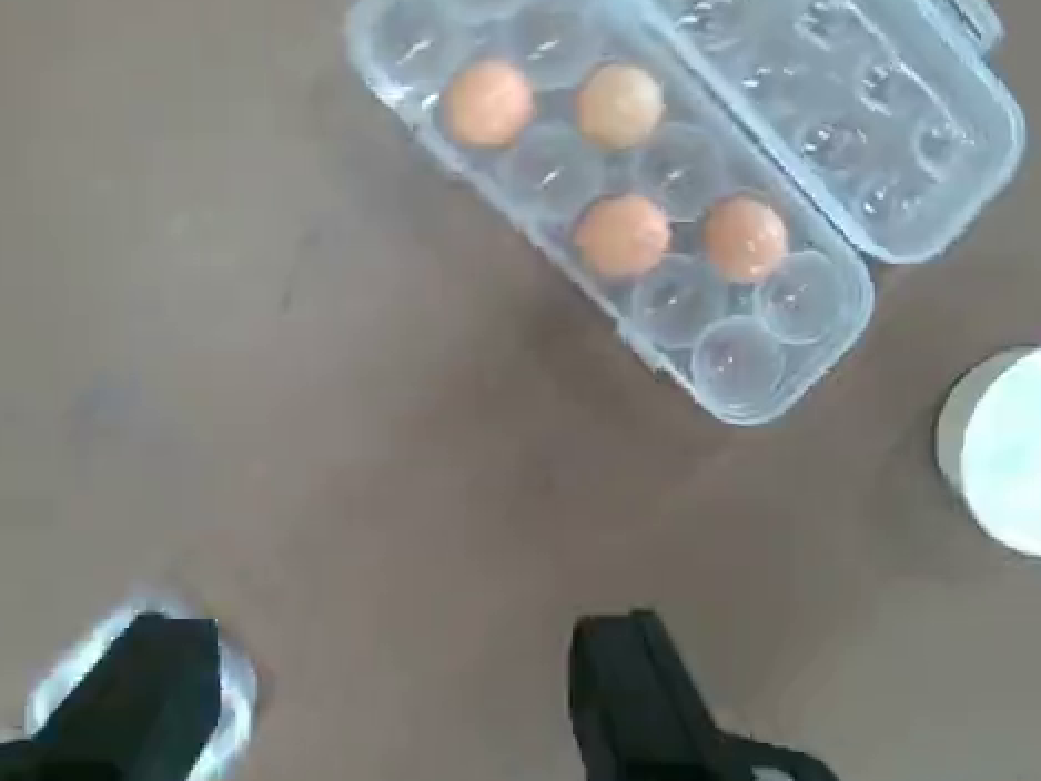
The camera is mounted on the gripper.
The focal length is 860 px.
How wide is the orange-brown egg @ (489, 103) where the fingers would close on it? Something like 4 cm.
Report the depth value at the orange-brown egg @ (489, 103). 40 cm or so.
